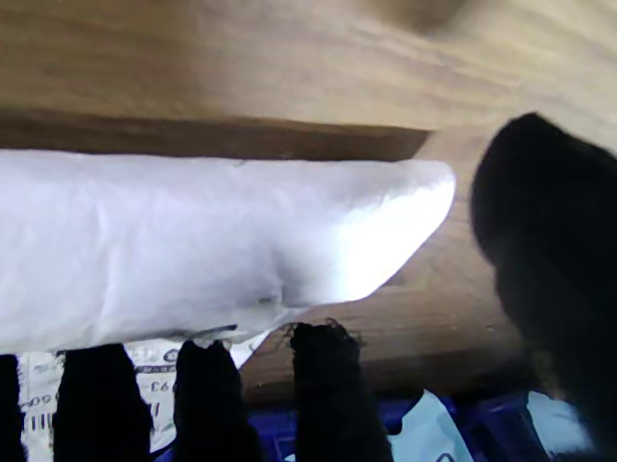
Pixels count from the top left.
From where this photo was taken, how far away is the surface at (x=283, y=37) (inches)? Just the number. 3.7
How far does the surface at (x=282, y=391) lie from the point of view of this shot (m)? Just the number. 0.265
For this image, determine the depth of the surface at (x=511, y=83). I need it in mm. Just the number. 133
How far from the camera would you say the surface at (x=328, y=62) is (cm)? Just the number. 10.4
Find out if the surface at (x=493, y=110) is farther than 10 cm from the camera yes
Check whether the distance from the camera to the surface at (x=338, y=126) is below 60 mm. no
